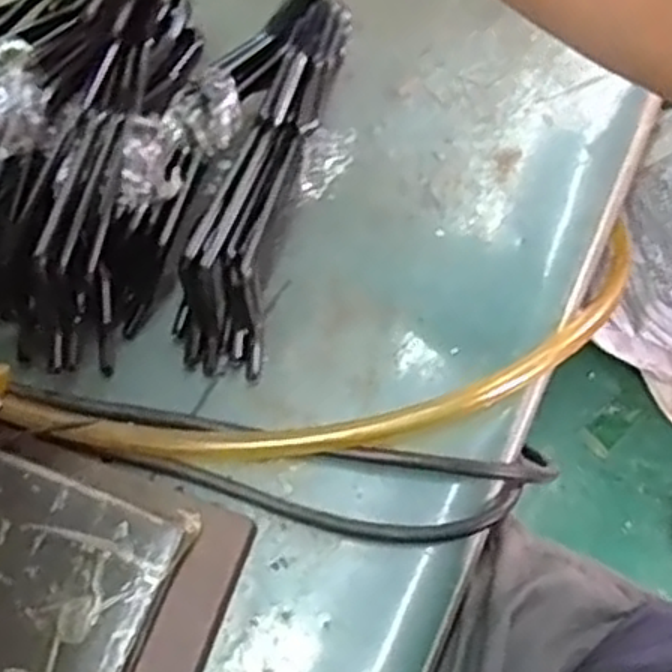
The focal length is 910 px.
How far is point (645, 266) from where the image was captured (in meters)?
1.001

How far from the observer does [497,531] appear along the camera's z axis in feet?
1.867

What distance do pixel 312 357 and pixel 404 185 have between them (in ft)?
0.368

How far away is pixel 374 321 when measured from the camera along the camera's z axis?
0.493 meters

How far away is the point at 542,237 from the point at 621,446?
79.4 centimetres

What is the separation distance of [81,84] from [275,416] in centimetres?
18.9

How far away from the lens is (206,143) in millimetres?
445

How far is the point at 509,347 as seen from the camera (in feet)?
1.565

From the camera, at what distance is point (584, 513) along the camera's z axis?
117.2cm

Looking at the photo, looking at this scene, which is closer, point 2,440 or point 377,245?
point 2,440

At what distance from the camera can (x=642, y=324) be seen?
1.062m

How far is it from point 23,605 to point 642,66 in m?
0.338

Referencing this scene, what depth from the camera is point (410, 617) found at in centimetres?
43.6

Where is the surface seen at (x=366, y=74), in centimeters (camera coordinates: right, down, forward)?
(1.8, -15.1, 54.2)

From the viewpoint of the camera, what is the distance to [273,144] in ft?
1.510

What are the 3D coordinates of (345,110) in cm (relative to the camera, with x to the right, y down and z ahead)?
(0.6, -12.8, 53.0)

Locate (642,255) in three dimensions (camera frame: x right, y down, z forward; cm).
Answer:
(33.3, -8.5, 99.8)

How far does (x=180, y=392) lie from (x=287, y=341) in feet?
0.204

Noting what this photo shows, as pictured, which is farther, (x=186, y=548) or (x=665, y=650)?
(x=665, y=650)

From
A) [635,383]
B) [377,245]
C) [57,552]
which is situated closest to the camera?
[57,552]

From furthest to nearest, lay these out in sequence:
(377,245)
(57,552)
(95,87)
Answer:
(377,245)
(95,87)
(57,552)

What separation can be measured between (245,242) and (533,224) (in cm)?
16.1

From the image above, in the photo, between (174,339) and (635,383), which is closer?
(174,339)
